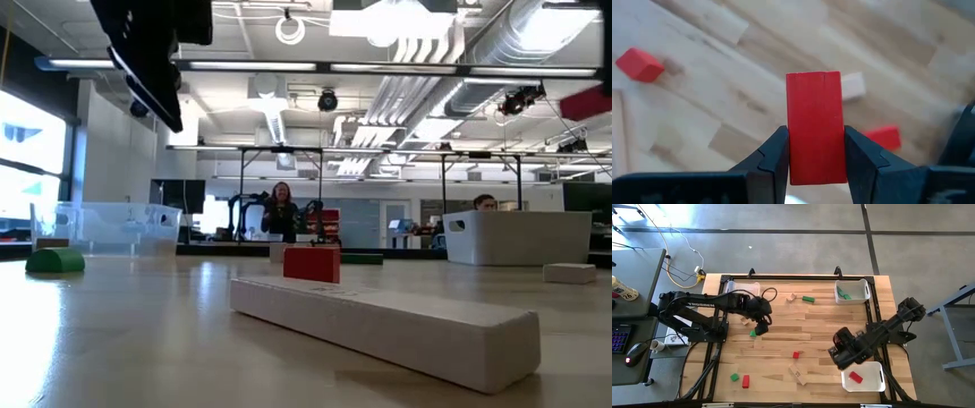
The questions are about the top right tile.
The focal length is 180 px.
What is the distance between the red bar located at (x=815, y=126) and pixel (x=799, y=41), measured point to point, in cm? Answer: Somewhere around 20.2 centimeters.
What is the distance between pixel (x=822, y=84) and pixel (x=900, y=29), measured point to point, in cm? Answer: Somewhere around 25.7 centimeters.
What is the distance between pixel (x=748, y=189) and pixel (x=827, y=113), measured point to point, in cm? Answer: Somewhere around 6.2 centimeters.
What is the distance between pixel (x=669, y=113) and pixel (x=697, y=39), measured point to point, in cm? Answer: Somewhere around 11.0 centimeters.
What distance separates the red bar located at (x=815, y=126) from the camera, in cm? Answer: 9.5 centimeters from the camera.
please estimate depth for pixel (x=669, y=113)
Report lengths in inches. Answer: Estimated at 9.9 inches.
